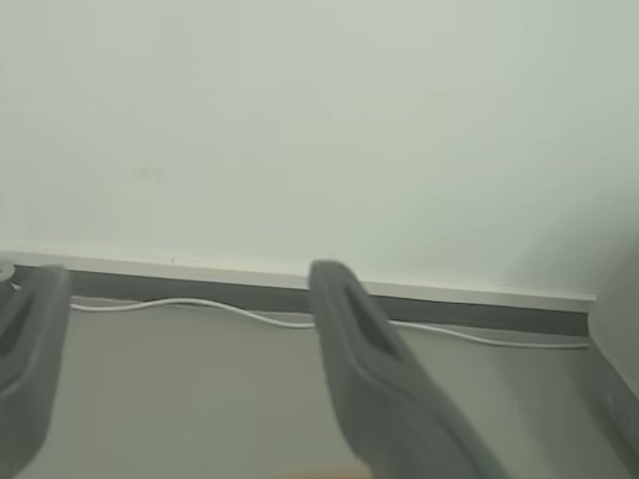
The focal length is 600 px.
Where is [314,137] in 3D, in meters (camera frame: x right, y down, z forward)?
(-0.005, -0.128, 0.764)

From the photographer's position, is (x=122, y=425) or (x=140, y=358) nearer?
(x=122, y=425)

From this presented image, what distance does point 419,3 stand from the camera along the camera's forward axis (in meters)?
0.69

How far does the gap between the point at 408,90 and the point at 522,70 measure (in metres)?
0.13

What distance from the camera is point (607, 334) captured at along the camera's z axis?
78.1cm

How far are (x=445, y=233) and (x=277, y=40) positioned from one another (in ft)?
1.18

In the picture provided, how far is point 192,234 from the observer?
32.32 inches

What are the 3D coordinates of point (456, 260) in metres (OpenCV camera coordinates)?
(0.192, 0.029, 0.906)

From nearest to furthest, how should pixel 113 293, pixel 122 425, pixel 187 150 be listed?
1. pixel 122 425
2. pixel 187 150
3. pixel 113 293

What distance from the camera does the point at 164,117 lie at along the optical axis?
2.357 feet

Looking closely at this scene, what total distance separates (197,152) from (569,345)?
2.063ft

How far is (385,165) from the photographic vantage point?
2.628ft

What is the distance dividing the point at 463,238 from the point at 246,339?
1.084 ft

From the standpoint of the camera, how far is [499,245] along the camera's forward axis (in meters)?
0.90

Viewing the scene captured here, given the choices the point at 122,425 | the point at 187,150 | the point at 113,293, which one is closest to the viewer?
the point at 122,425

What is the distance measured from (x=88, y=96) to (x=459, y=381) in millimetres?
614

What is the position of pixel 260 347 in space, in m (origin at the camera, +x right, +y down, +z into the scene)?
(-0.079, 0.149, 0.829)

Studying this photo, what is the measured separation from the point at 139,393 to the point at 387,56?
0.50 meters

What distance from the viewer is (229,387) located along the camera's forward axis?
0.76 m

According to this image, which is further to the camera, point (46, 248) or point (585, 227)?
point (585, 227)

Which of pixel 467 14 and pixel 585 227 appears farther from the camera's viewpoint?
pixel 585 227

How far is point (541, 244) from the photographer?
2.983 feet

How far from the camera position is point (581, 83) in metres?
0.77
